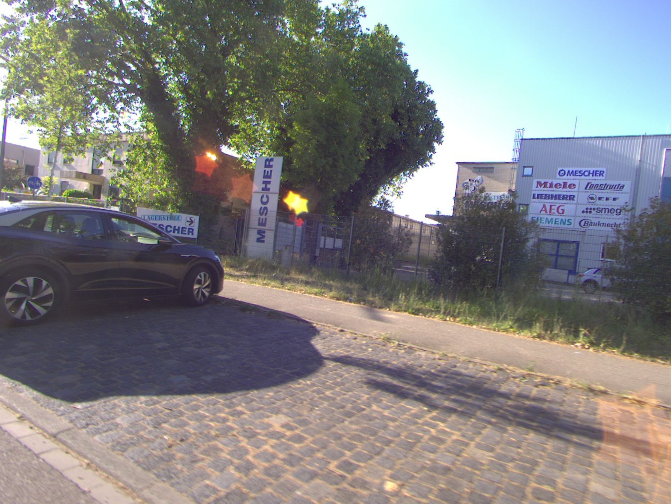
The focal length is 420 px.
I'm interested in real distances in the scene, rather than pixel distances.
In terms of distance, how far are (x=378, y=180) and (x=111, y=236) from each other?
34426 millimetres

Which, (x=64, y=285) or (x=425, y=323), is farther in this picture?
(x=425, y=323)

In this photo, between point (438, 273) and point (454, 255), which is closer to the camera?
point (454, 255)

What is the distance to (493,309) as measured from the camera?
962 cm

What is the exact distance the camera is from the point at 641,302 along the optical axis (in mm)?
9909

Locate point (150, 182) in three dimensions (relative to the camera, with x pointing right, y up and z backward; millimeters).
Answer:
(-11253, 4061, -26661)

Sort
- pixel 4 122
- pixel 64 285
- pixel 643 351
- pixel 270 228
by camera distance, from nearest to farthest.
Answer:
1. pixel 64 285
2. pixel 643 351
3. pixel 270 228
4. pixel 4 122

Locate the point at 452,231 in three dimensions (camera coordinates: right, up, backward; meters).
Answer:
(3.56, 0.59, -12.72)

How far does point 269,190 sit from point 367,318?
994 cm

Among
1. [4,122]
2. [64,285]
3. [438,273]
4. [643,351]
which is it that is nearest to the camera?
[64,285]

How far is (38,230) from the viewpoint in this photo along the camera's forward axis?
19.9 feet

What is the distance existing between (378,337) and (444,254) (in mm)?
6752

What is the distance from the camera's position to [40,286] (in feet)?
19.5

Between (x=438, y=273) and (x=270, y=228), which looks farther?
(x=270, y=228)

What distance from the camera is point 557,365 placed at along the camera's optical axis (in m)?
6.04

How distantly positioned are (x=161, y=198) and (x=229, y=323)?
20960mm

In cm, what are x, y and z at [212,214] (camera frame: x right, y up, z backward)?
(-729, 210, -2580)

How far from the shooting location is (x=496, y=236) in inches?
478

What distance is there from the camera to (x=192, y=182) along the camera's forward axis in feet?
82.4

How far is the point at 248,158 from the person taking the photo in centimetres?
2968

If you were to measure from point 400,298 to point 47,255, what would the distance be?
7319 millimetres

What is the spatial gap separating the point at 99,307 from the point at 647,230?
1186 cm

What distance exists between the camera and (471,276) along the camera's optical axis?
1217cm
